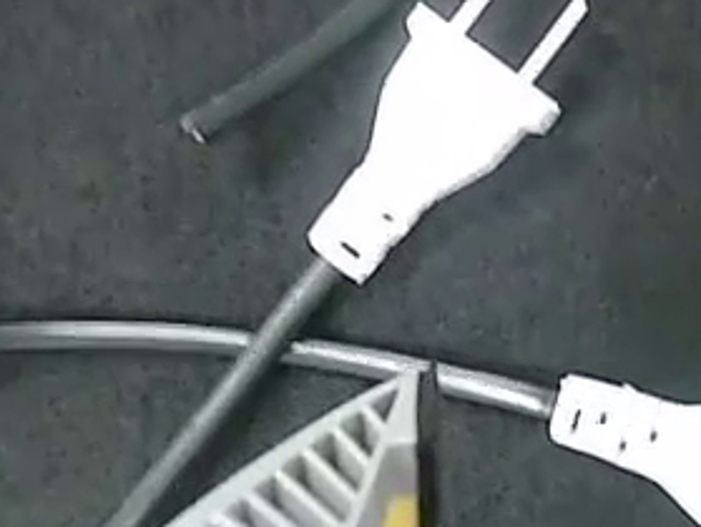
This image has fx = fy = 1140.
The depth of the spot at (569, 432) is 159 millimeters.
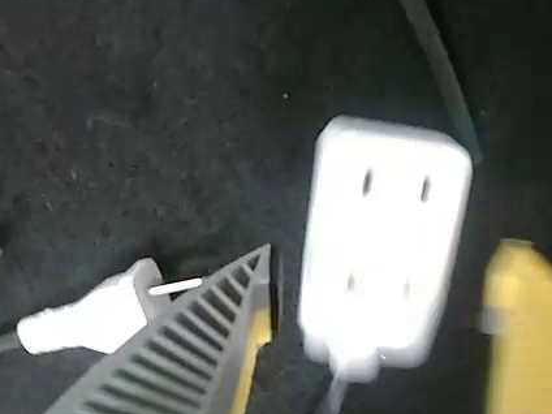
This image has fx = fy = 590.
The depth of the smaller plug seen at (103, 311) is 152 millimeters.
